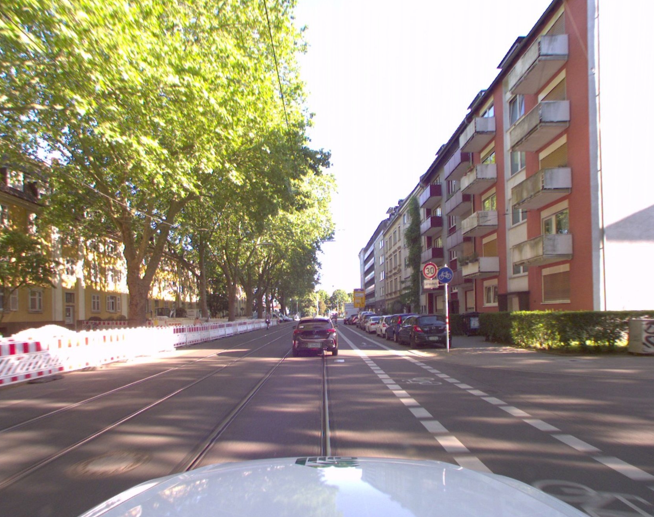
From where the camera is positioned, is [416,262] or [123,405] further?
[416,262]

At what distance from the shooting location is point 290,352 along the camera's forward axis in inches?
601

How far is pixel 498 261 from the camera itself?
22.7 m

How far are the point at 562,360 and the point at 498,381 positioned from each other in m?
4.22

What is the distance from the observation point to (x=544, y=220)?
61.1 feet

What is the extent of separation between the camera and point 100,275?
1484 inches

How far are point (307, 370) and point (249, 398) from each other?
128 inches

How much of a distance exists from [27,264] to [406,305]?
35.2 meters

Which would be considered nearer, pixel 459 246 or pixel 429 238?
pixel 459 246

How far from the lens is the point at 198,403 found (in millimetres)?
6238

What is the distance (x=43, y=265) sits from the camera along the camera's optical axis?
82.0 feet

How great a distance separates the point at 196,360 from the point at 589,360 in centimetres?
1221

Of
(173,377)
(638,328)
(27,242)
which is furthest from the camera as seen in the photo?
(27,242)

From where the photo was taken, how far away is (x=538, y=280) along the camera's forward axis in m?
18.6

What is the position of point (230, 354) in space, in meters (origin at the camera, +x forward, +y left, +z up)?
(14.60, 3.83, -3.76)

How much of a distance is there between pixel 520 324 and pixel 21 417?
49.2ft

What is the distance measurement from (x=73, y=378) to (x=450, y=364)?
33.5 ft

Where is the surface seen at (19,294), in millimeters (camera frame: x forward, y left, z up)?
(27320, 22443, -2692)

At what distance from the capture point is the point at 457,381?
321 inches

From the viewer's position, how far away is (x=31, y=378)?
347 inches

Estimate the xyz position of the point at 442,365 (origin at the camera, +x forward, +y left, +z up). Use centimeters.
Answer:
(1048, -326, -300)

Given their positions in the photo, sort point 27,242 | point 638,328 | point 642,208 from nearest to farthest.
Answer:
point 638,328 → point 642,208 → point 27,242

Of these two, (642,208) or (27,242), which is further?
(27,242)
